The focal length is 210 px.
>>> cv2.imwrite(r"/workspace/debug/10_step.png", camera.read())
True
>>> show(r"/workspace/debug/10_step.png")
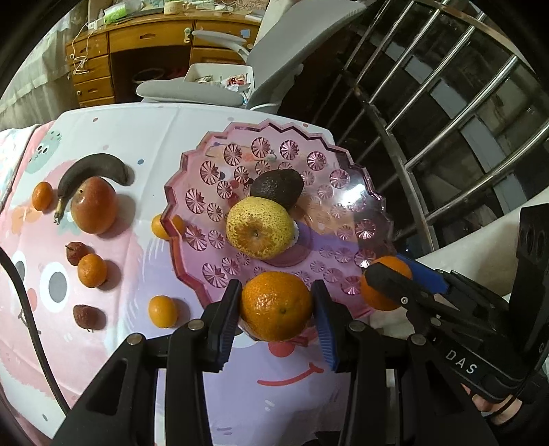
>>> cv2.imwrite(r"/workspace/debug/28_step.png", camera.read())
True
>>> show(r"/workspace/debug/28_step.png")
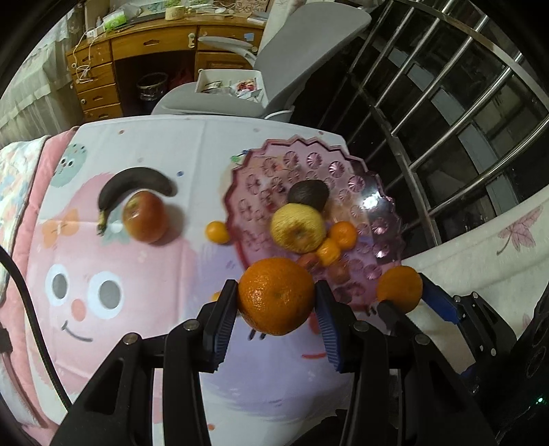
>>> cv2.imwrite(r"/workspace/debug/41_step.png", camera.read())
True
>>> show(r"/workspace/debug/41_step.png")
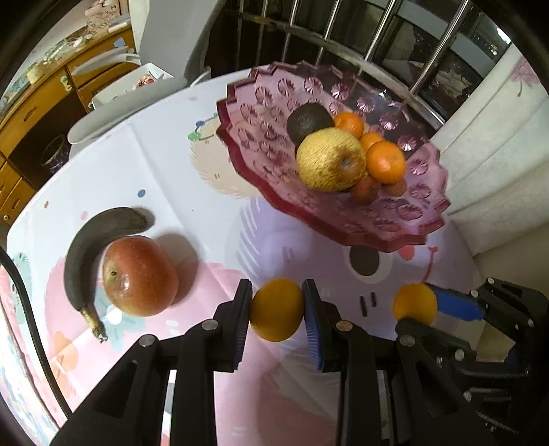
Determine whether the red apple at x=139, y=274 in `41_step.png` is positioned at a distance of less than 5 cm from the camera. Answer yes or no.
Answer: No
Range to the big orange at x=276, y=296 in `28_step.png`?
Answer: The big orange at x=276, y=296 in `28_step.png` sits about 10.2 cm away.
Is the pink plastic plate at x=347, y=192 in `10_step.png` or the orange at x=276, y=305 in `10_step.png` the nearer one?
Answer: Closer: the orange
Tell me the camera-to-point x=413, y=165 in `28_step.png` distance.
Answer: Maybe 38.0 cm.
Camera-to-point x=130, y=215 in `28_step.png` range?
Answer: 22.1 cm, roughly.
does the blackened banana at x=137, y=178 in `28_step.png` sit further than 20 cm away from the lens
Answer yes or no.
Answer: Yes
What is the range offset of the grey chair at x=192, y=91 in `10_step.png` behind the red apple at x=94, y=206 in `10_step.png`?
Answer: 15.4 cm behind.
